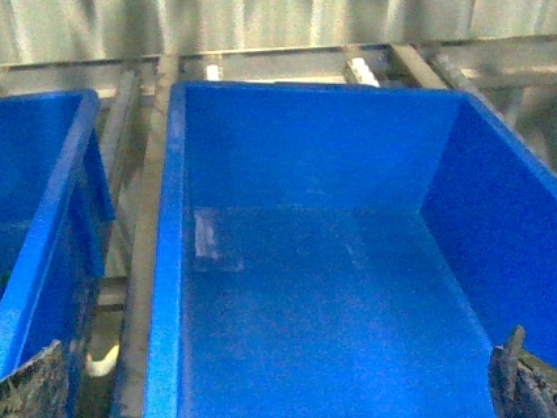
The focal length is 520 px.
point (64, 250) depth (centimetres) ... 43.7
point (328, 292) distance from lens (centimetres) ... 59.2
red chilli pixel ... not in frame
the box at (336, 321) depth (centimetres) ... 55.6
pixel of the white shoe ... no white shoe in view
